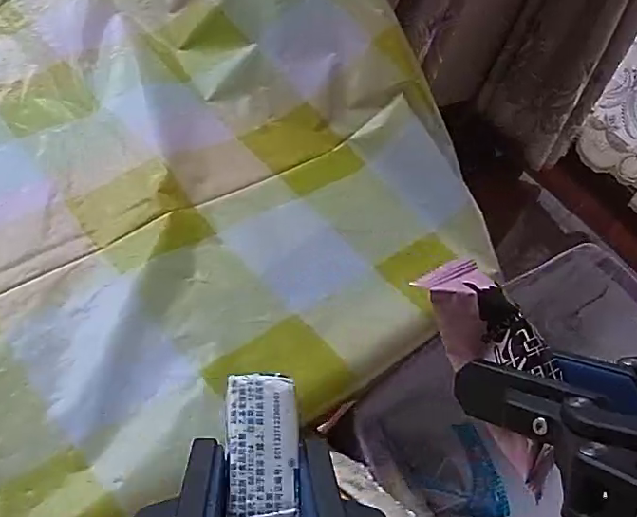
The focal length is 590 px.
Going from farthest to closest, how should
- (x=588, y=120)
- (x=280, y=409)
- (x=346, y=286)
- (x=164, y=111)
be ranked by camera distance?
(x=588, y=120) → (x=164, y=111) → (x=346, y=286) → (x=280, y=409)

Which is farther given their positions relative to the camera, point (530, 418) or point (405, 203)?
point (405, 203)

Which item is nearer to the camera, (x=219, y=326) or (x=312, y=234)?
(x=219, y=326)

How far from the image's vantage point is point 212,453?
106mm

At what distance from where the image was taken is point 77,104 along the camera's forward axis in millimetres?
305

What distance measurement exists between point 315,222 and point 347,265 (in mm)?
30

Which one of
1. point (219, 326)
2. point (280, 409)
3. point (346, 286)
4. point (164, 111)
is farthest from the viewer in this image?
point (164, 111)

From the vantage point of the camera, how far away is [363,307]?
0.895ft

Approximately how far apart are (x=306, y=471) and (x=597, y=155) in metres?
1.786

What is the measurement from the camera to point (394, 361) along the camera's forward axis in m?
0.270

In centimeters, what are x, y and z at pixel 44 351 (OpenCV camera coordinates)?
(-10.4, 3.5, 20.4)

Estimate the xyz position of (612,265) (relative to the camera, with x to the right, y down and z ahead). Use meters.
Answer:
(0.241, 0.001, 0.436)

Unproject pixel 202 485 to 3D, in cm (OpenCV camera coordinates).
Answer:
(-2.0, 4.0, 9.5)

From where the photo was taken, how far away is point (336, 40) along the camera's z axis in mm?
350

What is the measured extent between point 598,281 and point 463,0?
88.6 centimetres

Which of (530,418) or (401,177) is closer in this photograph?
(530,418)

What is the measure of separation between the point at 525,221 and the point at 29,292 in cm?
166.6

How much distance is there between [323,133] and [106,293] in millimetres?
174

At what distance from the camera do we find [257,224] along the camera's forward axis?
28.7 cm

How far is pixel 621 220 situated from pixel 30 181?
1791 millimetres

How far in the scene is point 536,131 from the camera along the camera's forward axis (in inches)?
61.87

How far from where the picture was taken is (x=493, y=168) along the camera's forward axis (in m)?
1.764

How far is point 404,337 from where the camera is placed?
27.2 cm
